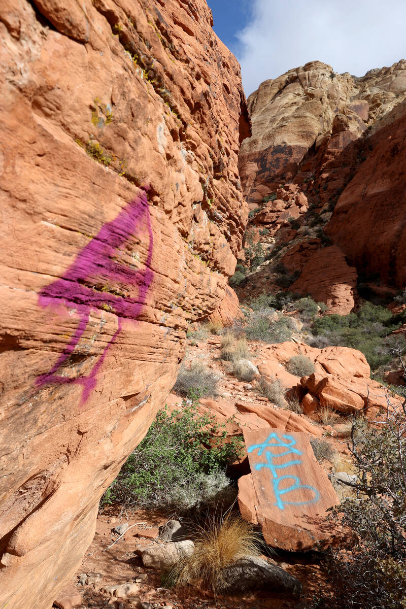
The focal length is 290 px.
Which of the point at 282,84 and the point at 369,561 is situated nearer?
the point at 369,561

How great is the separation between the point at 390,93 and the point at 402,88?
2.85 m

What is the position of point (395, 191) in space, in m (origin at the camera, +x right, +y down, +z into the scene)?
(11.28, -6.64, 16.80)

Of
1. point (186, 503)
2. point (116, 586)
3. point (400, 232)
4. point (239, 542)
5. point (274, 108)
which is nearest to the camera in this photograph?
point (116, 586)

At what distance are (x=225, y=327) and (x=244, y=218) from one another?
4.61m

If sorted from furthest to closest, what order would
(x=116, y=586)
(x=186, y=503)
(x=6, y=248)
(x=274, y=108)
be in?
(x=274, y=108) > (x=186, y=503) > (x=116, y=586) > (x=6, y=248)

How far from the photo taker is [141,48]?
1990 mm

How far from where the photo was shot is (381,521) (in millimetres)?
2551

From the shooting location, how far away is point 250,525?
300 centimetres

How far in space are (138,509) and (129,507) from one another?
113 millimetres

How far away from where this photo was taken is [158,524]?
3.21m

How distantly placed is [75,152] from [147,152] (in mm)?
693

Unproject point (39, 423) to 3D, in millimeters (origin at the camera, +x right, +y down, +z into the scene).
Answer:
(-842, 610, 1476)

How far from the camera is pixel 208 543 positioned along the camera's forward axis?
9.12 feet

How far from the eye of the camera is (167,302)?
2.47 meters

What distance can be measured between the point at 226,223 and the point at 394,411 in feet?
10.8

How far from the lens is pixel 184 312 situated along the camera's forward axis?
9.87ft

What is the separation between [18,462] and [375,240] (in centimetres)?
1975

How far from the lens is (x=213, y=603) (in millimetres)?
2373

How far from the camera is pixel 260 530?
9.95 feet

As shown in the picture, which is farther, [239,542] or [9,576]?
[239,542]

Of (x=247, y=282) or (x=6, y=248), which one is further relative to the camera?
(x=247, y=282)

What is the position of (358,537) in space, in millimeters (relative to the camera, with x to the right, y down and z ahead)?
(1473, 2216, 2725)
